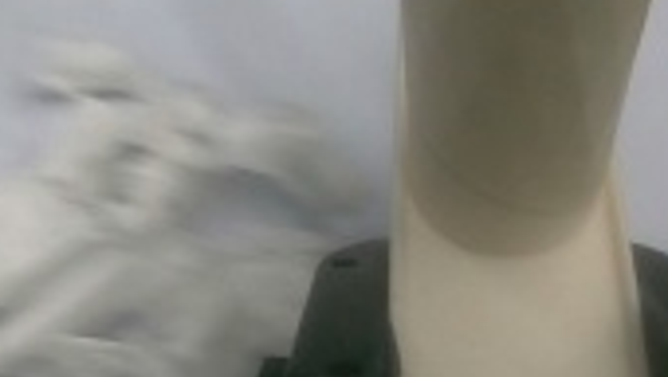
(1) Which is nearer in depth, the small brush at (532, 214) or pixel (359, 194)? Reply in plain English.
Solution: Looks like the small brush at (532, 214).
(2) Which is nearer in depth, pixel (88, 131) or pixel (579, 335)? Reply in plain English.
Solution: Looks like pixel (579, 335).
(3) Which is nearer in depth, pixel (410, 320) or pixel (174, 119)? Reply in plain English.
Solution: Looks like pixel (410, 320).
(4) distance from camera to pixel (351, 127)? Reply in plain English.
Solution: 0.203 m, roughly.
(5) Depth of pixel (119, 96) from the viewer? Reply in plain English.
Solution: Looks like 0.189 m.
